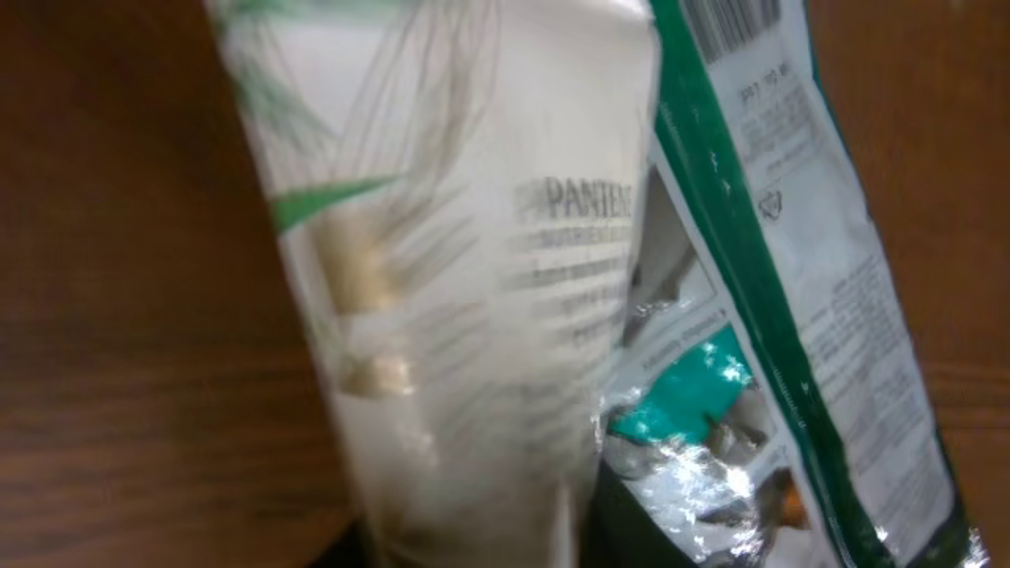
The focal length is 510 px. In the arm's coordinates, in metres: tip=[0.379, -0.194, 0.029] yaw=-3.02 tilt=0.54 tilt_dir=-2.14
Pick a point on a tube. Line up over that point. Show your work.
Tube: at (458, 284)
Going straight down, the gripper lands at: (444, 405)
Offset right in the picture: about -0.005 m (as if seen from straight overhead; perspective puts the point's pixel right of the landing spot)
Offset up in the picture: about 0.034 m
Picture right, in the arm's axes = (cos(yaw), sin(yaw)) = (cos(-3.02), sin(-3.02)) = (-0.993, -0.121)
Picture up, in the arm's axes = (-sin(yaw), cos(yaw)) = (0.121, -0.993)
Move = offset right * picture right + offset up * picture up = -0.005 * (-0.993, -0.121) + 0.034 * (0.121, -0.993) = (0.009, -0.033) m
New position = tip + move = (0.379, -0.194) + (0.009, -0.033) = (0.388, -0.227) m
Length of the move = sqrt(0.009^2 + (-0.033)^2) = 0.034 m
Lined up to begin with (within 0.02 m)? 0.034 >= 0.02, so no
